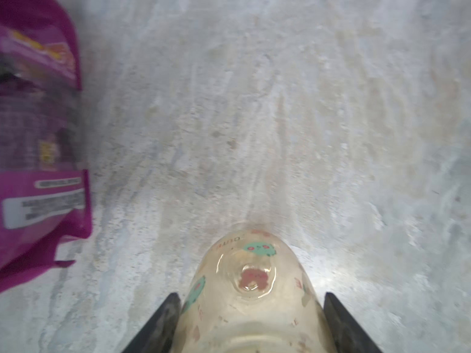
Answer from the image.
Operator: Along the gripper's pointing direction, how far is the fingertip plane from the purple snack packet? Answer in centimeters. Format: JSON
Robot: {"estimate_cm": 2.3}
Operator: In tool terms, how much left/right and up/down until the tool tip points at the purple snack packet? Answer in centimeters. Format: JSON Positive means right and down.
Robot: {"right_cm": -10.3, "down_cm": -5.1}
